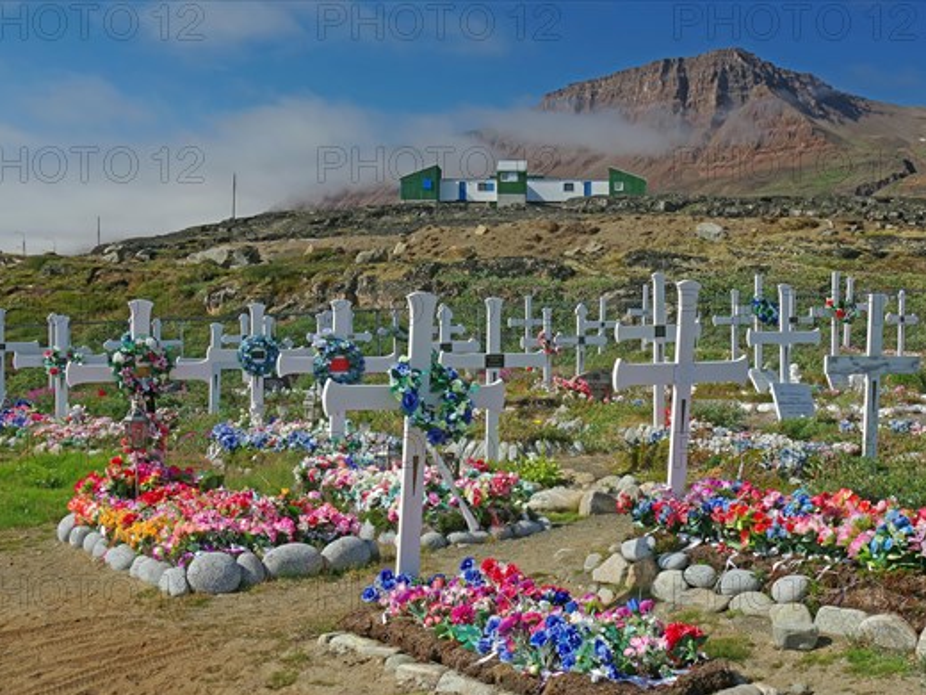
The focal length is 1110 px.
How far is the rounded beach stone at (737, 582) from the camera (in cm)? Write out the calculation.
Edge pixels: (717, 588), (760, 579)
Real size ≈ 32.8 cm
Size in the image = √((760 − 717)² + (588 − 579)²) = 44 px
Distance = focal length × real size ÷ size in the image = 1110 × 32.8 ÷ 44 = 827.5 cm
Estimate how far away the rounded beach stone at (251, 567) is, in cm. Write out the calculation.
Edge pixels: (247, 551), (255, 584)
Real size ≈ 30.0 cm
Size in the image = √((255 − 247)² + (584 − 551)²) = 34 px
Distance = focal length × real size ÷ size in the image = 1110 × 30.0 ÷ 34 = 979.4 cm
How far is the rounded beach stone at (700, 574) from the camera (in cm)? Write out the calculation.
Edge pixels: (683, 576), (717, 576)
Real size ≈ 26.6 cm
Size in the image = 717 − 683 = 34 px
Distance = focal length × real size ÷ size in the image = 1110 × 26.6 ÷ 34 = 868.4 cm
